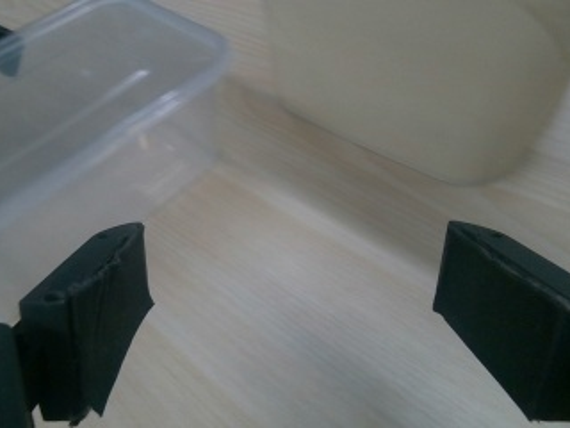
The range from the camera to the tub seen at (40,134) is 219 millimetres.
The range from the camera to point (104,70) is 224 millimetres.
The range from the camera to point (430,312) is 162 millimetres.
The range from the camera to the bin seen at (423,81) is 164 millimetres.
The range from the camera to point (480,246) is 79 millimetres.
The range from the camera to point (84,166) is 149 millimetres.
